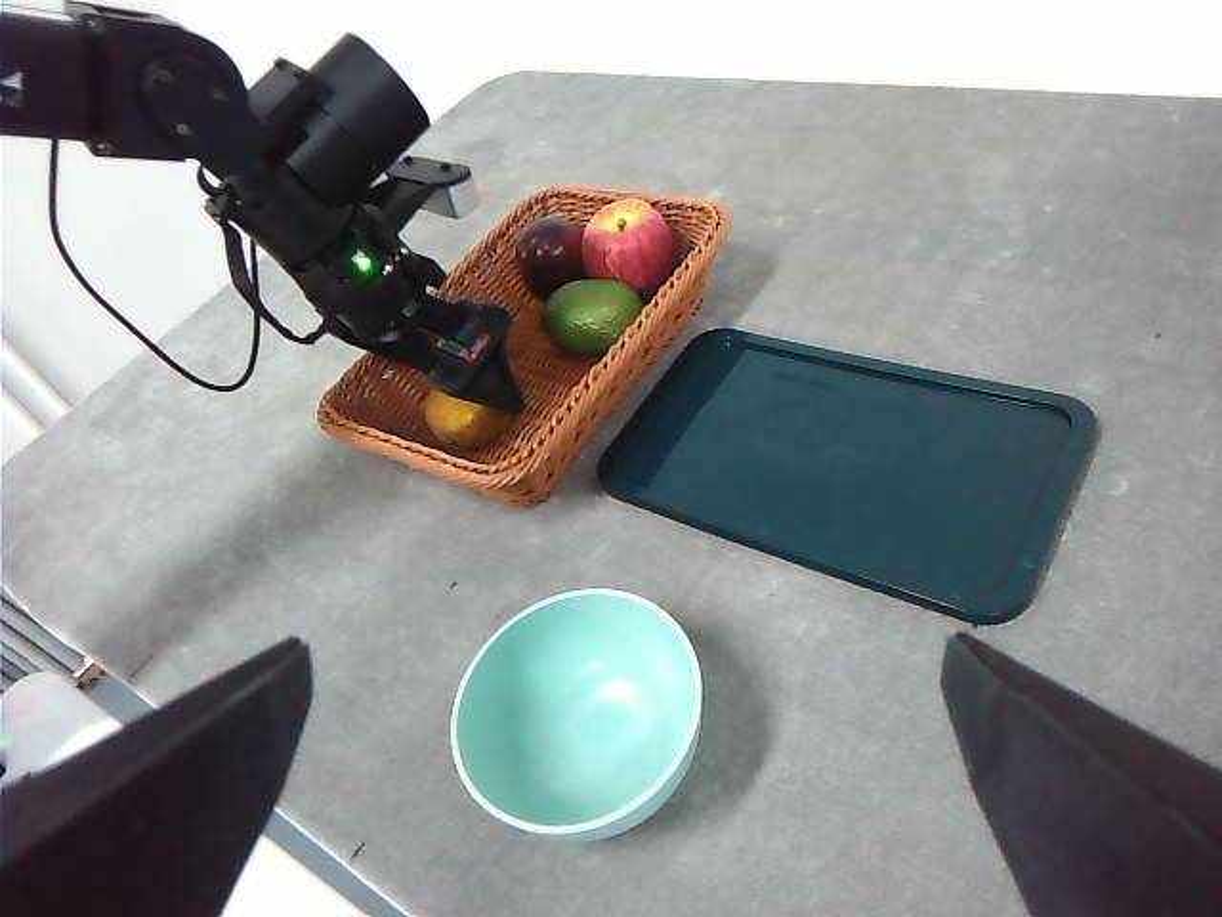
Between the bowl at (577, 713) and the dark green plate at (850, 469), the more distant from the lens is the dark green plate.
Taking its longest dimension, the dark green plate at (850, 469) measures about 271 mm.
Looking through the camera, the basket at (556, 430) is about 518 mm away.
